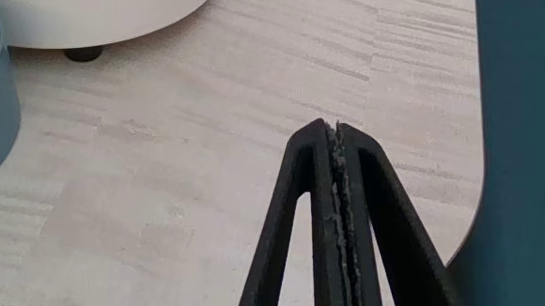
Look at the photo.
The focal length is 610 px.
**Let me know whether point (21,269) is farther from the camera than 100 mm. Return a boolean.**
True

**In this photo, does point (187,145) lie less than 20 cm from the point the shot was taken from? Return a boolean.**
False

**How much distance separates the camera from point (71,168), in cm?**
Estimated at 26.7 cm.

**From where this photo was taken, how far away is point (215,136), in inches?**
Estimated at 11.4 in.

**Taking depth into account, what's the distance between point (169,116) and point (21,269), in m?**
Straight line: 0.098 m.

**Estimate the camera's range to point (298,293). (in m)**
I'd say 0.243 m.

